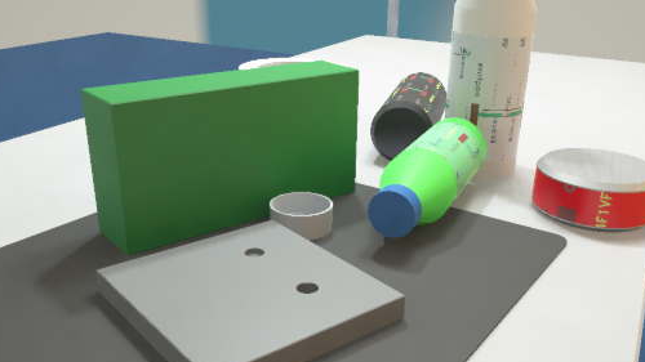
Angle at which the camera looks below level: 20 deg
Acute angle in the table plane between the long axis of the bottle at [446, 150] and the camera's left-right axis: 65 deg
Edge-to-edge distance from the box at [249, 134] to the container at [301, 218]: 0.7 centimeters
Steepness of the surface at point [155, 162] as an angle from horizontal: 90 deg
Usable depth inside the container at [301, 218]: 1.3 centimeters
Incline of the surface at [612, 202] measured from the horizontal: 90 deg
